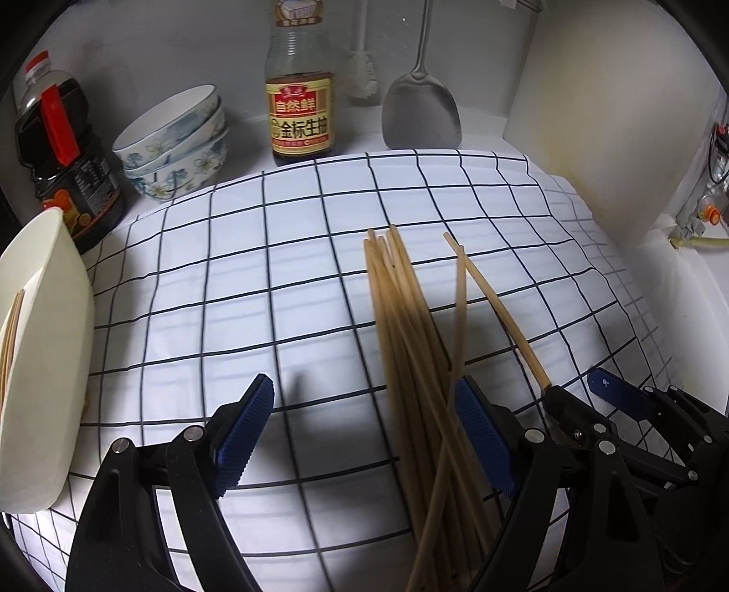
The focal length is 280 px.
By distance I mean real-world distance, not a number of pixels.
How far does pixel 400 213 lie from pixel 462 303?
0.301 feet

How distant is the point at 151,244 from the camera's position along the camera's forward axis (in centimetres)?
18.3

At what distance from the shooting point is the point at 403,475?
0.385 feet

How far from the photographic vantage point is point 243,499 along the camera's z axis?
105 mm

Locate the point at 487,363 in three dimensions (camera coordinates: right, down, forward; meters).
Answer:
(0.073, 0.035, 0.153)

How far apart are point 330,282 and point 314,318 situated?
0.028m

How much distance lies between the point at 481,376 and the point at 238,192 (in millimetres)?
227

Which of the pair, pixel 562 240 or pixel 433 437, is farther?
pixel 562 240

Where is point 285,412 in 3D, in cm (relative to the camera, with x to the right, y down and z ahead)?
(-4.1, 5.6, 13.4)

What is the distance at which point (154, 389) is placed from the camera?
13.0cm

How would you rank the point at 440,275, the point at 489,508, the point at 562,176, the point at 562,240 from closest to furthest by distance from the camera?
the point at 489,508, the point at 440,275, the point at 562,240, the point at 562,176

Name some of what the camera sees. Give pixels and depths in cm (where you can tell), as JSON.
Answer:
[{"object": "dark oil jug", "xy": [59, 150]}, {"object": "soy sauce bottle", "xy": [299, 105], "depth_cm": 19.3}, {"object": "white wall", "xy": [592, 114]}, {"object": "metal spatula", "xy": [419, 114], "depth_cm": 23.3}, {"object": "cream holder", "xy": [41, 364]}, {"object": "checked cloth", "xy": [219, 283], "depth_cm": 17.5}]

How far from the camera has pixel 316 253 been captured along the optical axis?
7.56 inches

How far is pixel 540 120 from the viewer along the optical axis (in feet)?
0.903

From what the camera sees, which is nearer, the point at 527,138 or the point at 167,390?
the point at 167,390

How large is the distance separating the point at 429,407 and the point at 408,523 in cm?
6.3

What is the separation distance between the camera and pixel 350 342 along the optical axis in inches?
6.19

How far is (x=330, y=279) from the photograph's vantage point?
0.592 ft
